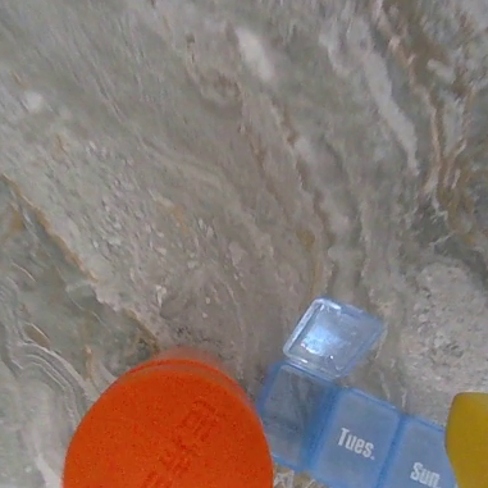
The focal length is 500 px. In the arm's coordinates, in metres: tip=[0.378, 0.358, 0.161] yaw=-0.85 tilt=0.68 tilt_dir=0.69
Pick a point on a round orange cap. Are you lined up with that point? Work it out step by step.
Round orange cap: at (168, 459)
Going straight down, the gripper lands at: (217, 407)
Gap right in the picture ≈ -0.012 m
Gap up in the picture ≈ -0.012 m
Picture right, in the arm's axes = (cos(yaw), sin(yaw)) = (cos(-0.85), sin(-0.85)) = (0.660, -0.751)
Picture up, in the arm's axes = (-sin(yaw), cos(yaw)) = (0.751, 0.660)
Move = gap right × picture right + gap up × picture up = -0.012 × (0.660, -0.751) + (-0.012) × (0.751, 0.660) = (-0.017, 0.001) m
Goal = tip + move = (0.378, 0.358) + (-0.017, 0.001) = (0.361, 0.359) m
Length of the move = √((-0.017)² + 0.001²) = 0.017 m
Lined up (within 0.02 m)? 0.017 < 0.02, so yes
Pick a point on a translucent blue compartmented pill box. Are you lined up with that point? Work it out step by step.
Translucent blue compartmented pill box: at (373, 452)
Going straight down, the gripper lands at: (217, 407)
Gap right in the picture ≈ 0.064 m
Gap up in the picture ≈ -0.027 m
Picture right, in the arm's axes = (cos(yaw), sin(yaw)) = (cos(-0.85), sin(-0.85)) = (0.660, -0.751)
Picture up, in the arm's axes = (-sin(yaw), cos(yaw)) = (0.751, 0.660)
Move = gap right × picture right + gap up × picture up = 0.064 × (0.660, -0.751) + (-0.027) × (0.751, 0.660) = (0.022, -0.066) m
Goal = tip + move = (0.378, 0.358) + (0.022, -0.066) = (0.400, 0.292) m
Length of the move = √(0.022² + (-0.066)²) = 0.070 m
Lined up (within 0.02 m)? 0.070 ≥ 0.02, so no
